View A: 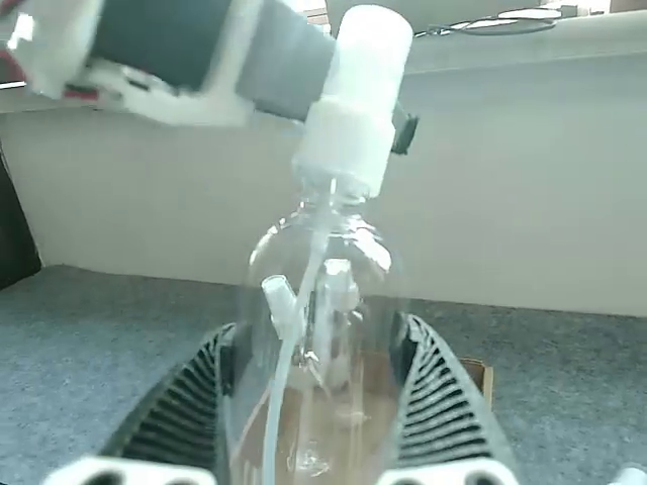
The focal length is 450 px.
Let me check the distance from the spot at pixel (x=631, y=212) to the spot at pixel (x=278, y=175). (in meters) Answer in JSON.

{"estimate_m": 0.353}

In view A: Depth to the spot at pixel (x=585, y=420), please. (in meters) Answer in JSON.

{"estimate_m": 0.329}

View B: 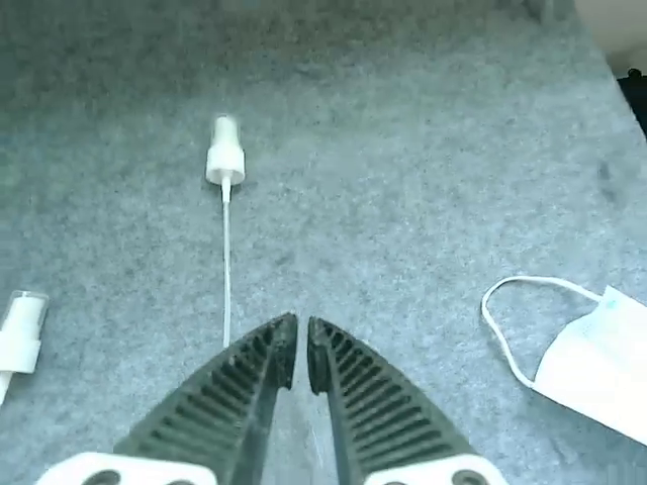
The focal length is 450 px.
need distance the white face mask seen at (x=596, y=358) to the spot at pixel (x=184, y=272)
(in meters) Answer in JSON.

{"estimate_m": 0.260}

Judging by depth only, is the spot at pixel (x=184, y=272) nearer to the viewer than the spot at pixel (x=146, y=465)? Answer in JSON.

{"estimate": false}

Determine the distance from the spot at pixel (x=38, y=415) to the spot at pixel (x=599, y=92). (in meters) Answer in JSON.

{"estimate_m": 0.425}

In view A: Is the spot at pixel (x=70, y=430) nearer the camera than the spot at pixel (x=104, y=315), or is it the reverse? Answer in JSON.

{"estimate": "spot at pixel (x=70, y=430)"}

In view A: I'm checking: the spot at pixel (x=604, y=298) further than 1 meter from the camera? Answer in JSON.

{"estimate": false}

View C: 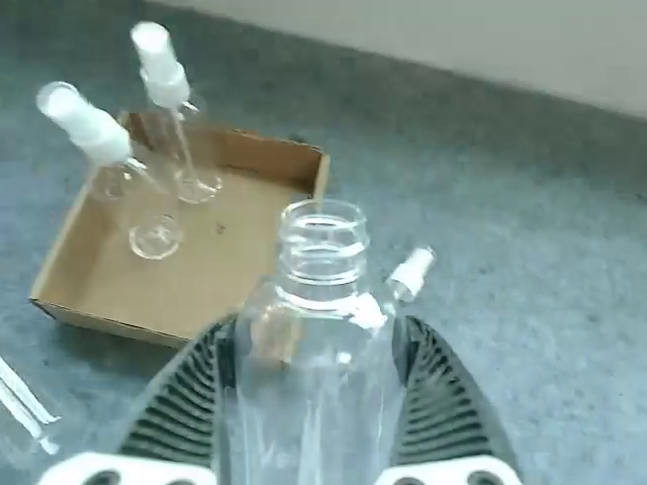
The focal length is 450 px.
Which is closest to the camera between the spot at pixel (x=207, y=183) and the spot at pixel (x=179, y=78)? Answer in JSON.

{"estimate": "spot at pixel (x=179, y=78)"}

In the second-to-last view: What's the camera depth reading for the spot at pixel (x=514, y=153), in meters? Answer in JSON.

{"estimate_m": 0.322}

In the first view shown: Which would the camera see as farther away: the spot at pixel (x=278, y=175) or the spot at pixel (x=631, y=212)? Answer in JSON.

{"estimate": "spot at pixel (x=278, y=175)"}

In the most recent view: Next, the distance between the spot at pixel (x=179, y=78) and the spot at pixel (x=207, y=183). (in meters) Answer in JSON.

{"estimate_m": 0.099}

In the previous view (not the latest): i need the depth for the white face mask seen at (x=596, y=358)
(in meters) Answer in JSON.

{"estimate_m": 0.287}

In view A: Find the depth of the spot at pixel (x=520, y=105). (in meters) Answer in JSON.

{"estimate_m": 0.415}

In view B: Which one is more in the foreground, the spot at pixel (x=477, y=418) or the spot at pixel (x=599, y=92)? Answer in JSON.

{"estimate": "spot at pixel (x=477, y=418)"}

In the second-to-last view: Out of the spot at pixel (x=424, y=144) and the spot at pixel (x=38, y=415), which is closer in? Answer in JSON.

{"estimate": "spot at pixel (x=38, y=415)"}

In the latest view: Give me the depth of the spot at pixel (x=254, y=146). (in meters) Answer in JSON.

{"estimate_m": 0.346}

